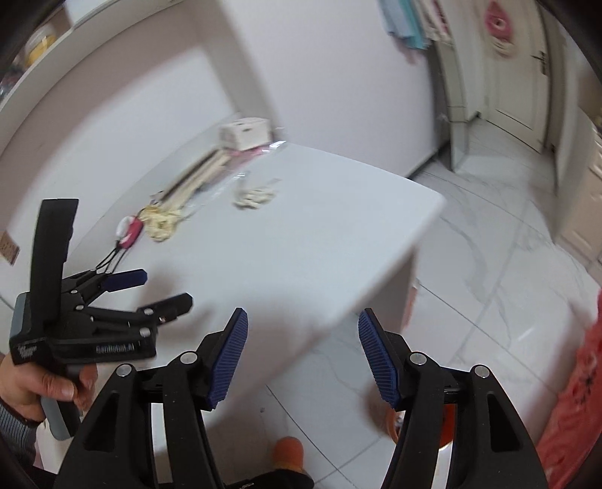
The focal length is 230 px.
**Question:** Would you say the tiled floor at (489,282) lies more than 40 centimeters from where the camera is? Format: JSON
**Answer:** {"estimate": true}

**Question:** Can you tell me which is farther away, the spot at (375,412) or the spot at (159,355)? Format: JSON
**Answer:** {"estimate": "spot at (375,412)"}

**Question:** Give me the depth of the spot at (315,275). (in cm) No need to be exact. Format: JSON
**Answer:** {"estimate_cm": 26}

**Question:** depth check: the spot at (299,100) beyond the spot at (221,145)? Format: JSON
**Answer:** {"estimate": true}

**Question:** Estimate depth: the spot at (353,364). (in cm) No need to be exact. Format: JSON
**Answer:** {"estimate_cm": 82}

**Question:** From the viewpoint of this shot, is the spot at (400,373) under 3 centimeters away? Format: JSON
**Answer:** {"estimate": false}

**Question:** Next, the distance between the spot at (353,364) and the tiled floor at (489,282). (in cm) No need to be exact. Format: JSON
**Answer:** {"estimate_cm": 73}

